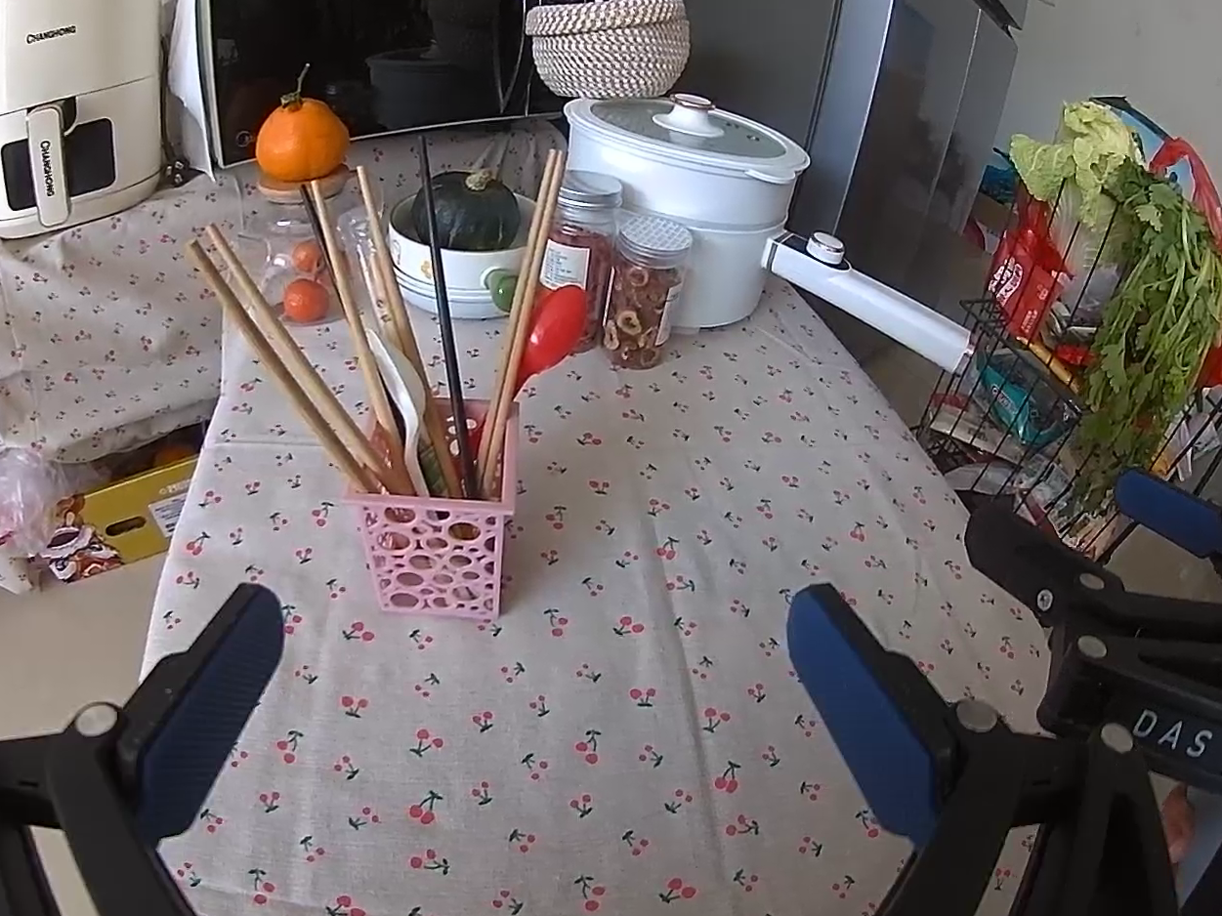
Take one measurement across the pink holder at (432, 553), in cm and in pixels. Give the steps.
True span ≈ 7.2 cm
Opposite edges: (353, 506), (513, 513)
Span in pixels = √((513 − 353)² + (513 − 506)²) = 160 px
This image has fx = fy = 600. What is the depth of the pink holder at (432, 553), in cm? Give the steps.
Distance = focal length × true span / span in pixels = 600 × 7.2 / 160 = 27.0 cm
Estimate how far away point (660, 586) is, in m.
0.344
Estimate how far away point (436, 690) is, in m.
0.284
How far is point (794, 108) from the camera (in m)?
0.625
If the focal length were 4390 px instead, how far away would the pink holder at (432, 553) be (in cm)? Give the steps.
Distance = focal length × true span / span in pixels = 4390 × 7.2 / 160 = 197.6 cm
